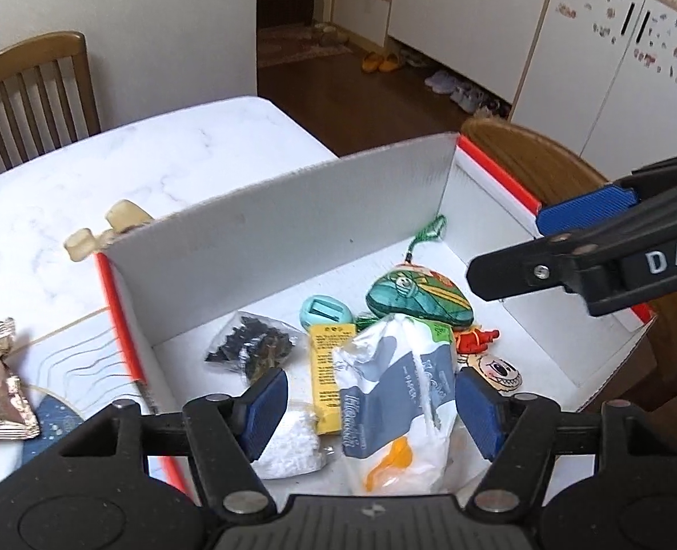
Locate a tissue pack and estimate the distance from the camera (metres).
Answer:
(394, 396), 0.223 metres

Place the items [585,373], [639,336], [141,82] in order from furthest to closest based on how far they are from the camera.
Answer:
[141,82] → [585,373] → [639,336]

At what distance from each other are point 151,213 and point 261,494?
15.16 inches

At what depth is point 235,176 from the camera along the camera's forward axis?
17.19 inches

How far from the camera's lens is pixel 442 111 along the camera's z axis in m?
2.088

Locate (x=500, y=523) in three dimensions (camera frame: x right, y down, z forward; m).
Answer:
(0.023, 0.037, 0.053)

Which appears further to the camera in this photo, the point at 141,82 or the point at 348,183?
the point at 141,82

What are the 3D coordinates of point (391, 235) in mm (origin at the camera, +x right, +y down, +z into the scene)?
(46, -34, 371)

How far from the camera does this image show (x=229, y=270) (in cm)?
29.4

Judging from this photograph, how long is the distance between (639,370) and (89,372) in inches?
21.81

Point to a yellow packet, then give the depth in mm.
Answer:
[328,368], 269 mm

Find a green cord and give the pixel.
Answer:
(426, 235)

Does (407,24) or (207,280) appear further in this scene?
(407,24)

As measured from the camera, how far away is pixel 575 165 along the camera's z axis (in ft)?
1.490

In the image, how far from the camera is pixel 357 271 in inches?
14.19

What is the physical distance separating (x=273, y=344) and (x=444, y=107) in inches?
85.09

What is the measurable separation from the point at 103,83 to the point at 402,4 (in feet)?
5.907

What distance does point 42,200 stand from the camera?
0.399 metres

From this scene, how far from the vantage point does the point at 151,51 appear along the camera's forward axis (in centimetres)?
100.3

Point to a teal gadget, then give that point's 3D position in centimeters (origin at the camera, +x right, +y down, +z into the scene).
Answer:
[323, 310], at (-1.1, 2.6, 31.5)

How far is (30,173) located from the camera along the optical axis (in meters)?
0.430
